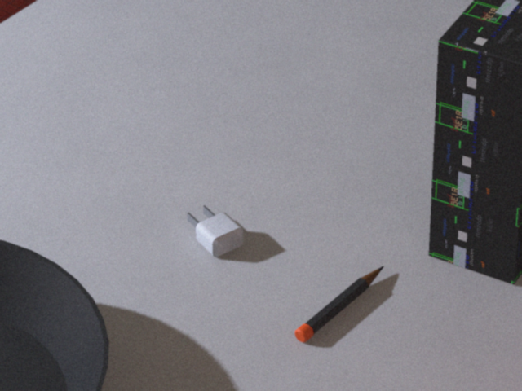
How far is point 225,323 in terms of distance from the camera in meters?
1.32

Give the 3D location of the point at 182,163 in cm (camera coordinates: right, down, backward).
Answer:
(-5.5, -2.2, -145.6)

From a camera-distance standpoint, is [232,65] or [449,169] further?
[232,65]

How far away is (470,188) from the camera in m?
1.32

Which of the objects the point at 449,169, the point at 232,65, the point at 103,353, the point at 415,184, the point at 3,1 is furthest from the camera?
the point at 3,1

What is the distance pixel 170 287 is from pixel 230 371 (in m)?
0.09

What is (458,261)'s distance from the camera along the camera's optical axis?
1.36m

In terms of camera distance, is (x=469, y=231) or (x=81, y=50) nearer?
(x=469, y=231)

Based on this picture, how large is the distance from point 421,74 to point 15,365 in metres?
0.41

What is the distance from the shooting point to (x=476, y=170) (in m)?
1.31

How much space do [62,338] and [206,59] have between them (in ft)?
1.09

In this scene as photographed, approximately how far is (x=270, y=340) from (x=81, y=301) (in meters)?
0.12

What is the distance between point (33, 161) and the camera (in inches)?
57.47

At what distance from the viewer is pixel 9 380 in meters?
1.28

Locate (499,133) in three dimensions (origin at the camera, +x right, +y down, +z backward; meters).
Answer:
(0.146, -0.038, -1.283)

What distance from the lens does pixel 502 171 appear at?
1.30m

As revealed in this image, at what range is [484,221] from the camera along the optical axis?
133.1cm

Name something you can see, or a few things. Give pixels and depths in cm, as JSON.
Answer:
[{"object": "pencil", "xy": [335, 306], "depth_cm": 132.2}]
